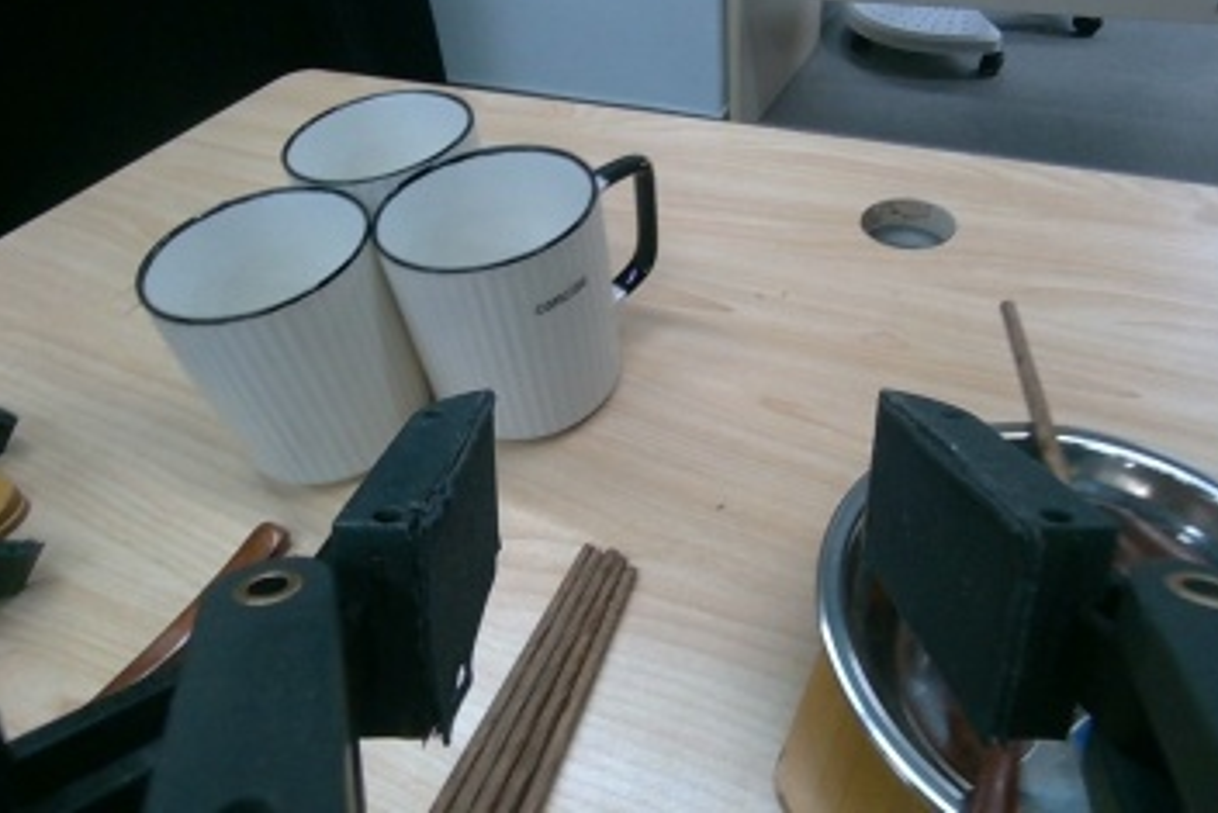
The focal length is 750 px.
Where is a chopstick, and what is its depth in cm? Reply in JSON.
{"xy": [503, 773], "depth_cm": 22.7}
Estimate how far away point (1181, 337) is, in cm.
32.8
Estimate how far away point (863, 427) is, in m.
0.311
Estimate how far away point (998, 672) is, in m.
0.072
